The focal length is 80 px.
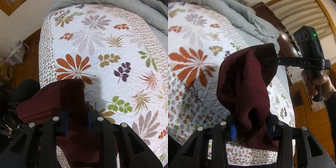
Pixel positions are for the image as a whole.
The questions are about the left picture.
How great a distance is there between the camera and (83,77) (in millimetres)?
297

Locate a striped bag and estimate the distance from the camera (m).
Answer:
(18, 54), 0.985 m

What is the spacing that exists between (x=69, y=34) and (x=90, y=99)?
0.34 meters

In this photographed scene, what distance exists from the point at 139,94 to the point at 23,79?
4.807 feet

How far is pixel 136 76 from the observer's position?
0.892 ft

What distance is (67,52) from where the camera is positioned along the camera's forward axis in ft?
1.07

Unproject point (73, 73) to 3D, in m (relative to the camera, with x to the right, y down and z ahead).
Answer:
(-0.038, -0.041, 0.301)

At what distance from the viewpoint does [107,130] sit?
67mm

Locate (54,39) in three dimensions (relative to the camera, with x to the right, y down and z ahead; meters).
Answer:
(-0.153, -0.243, 0.361)

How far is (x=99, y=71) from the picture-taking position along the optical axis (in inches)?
11.52

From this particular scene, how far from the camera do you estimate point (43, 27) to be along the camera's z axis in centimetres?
44.9

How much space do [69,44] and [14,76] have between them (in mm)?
1485

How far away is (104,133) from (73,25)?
0.52 m

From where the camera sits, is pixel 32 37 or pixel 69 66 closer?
pixel 69 66

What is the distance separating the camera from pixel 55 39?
359 mm

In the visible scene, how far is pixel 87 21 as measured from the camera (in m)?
0.38

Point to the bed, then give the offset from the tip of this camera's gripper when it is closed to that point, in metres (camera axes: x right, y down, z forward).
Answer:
(109, 51), offset (0.119, -0.174, 0.176)

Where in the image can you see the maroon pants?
(54, 102)

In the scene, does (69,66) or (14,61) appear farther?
(14,61)

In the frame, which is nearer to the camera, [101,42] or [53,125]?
[53,125]
